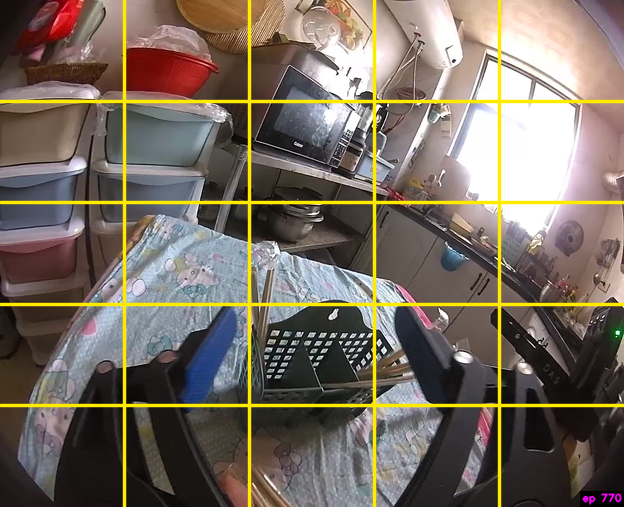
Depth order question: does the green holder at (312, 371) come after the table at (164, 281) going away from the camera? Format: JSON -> {"value": false}
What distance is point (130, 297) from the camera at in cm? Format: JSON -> {"value_cm": 29.3}
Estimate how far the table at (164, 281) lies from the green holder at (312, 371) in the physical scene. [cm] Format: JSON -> {"value_cm": 30.5}
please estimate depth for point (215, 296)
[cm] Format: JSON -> {"value_cm": 39.8}
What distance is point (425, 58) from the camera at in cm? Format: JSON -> {"value_cm": 127.1}
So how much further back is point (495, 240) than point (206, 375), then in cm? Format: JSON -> {"value_cm": 145.1}
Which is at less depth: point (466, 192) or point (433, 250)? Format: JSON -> {"value": "point (433, 250)"}
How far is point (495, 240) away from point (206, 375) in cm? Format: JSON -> {"value_cm": 210.3}
